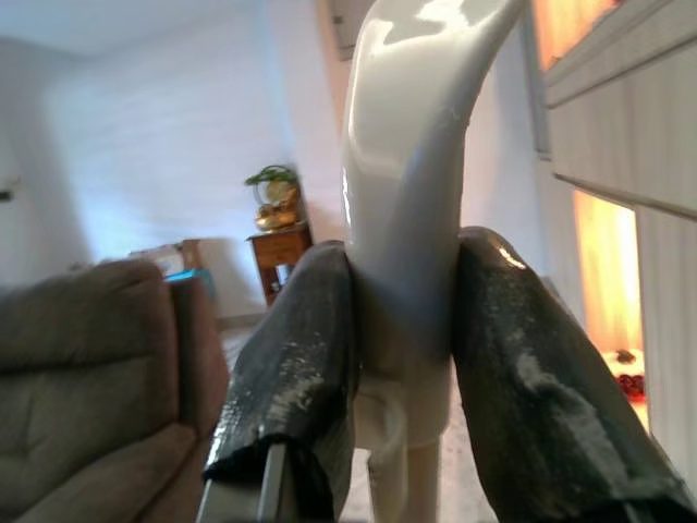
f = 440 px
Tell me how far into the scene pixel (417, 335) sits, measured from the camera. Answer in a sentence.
Measured from the camera, pixel (417, 335) is 8.1 cm away.
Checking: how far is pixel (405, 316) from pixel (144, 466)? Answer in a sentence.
The 3D distance between pixel (405, 316) and pixel (144, 466) comes to 102.5 cm.
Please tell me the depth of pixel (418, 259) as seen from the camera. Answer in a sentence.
Pixel (418, 259) sits 7.5 cm from the camera.
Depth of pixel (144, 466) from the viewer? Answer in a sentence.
From the viewpoint of this photo, pixel (144, 466) is 90.6 cm away.
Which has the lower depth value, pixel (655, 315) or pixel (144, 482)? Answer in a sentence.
Between pixel (655, 315) and pixel (144, 482), the one that comes first in depth is pixel (144, 482).
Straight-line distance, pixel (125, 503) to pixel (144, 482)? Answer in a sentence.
Taking depth into account, pixel (125, 503) and pixel (144, 482) are 4.6 cm apart.
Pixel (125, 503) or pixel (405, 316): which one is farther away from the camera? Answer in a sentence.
Of pixel (125, 503) and pixel (405, 316), the more distant from the viewpoint is pixel (125, 503).
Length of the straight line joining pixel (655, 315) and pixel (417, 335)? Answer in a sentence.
The distance of pixel (655, 315) from pixel (417, 335) is about 131.9 cm.
